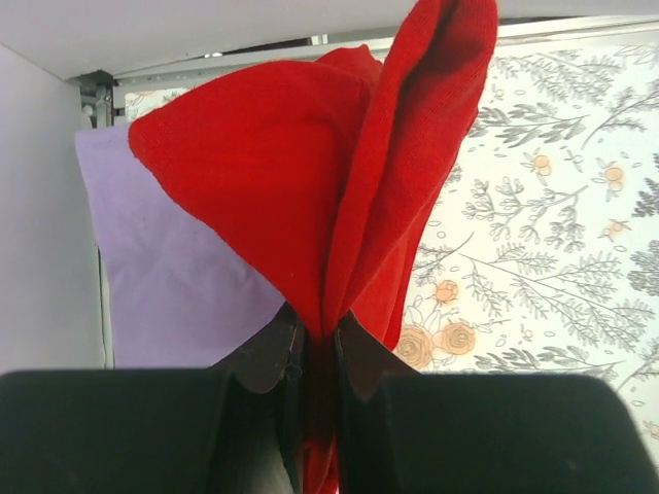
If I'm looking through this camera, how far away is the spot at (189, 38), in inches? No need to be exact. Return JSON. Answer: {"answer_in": 14}
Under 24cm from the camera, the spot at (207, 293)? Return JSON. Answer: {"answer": false}
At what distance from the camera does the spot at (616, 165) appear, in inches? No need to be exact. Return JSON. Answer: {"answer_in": 13}
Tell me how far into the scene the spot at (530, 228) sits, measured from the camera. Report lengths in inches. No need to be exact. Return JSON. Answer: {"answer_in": 13}
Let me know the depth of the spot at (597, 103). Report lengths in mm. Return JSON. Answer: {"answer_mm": 329}
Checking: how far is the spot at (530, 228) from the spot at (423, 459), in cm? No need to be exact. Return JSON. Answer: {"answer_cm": 34}
